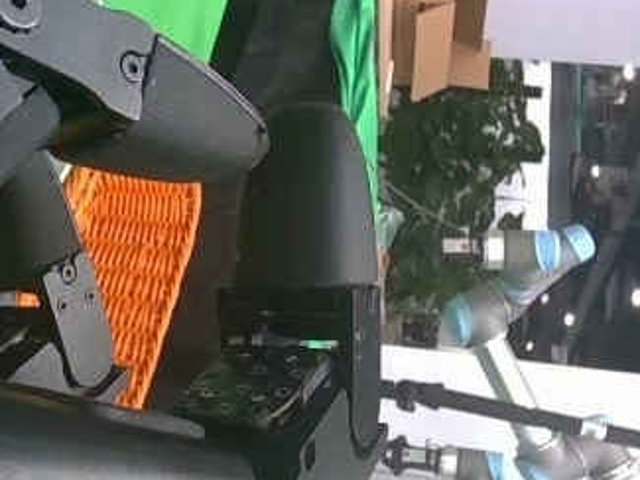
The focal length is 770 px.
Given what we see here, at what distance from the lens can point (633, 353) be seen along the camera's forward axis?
18.358 ft

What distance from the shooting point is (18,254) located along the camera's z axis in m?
0.16

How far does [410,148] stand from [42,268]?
4.75m

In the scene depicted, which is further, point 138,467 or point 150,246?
point 150,246

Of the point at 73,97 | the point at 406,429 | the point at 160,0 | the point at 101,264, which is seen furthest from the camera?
the point at 406,429

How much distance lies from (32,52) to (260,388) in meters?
0.07

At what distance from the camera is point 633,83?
5372 millimetres

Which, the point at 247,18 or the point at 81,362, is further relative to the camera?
the point at 247,18

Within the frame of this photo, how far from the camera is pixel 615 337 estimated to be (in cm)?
565.5

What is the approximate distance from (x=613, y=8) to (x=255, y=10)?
78.03 inches

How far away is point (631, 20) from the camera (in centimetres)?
299.3

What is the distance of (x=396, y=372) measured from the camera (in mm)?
2140

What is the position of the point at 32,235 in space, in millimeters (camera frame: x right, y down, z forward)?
(-63, -1, 164)

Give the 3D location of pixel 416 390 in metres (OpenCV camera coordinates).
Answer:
(0.123, 0.196, 0.990)

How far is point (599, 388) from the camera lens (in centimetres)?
209.5

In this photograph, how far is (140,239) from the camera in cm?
58.3

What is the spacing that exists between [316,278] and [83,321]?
65 mm

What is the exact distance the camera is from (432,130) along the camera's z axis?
15.819 ft

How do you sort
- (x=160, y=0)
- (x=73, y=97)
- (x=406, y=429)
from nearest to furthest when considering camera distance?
(x=73, y=97) → (x=160, y=0) → (x=406, y=429)

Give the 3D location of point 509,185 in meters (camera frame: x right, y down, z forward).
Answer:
(1.228, -0.350, 5.097)

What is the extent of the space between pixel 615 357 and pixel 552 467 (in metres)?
4.31

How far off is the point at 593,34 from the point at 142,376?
2.94 metres

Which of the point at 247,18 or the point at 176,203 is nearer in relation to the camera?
the point at 176,203
